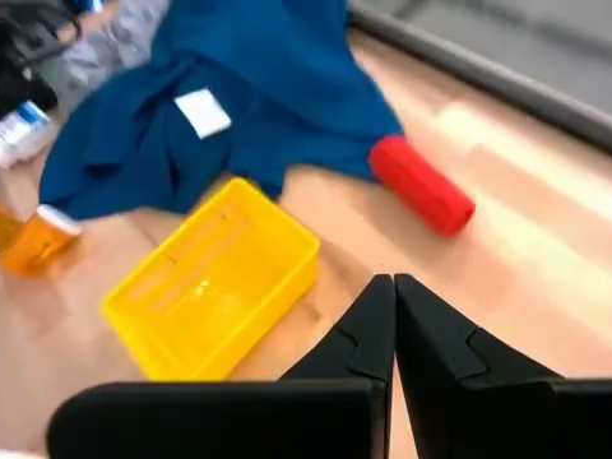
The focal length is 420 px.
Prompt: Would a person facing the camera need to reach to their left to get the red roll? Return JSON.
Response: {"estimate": "yes"}

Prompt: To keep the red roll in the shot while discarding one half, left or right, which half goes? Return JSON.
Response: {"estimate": "left"}

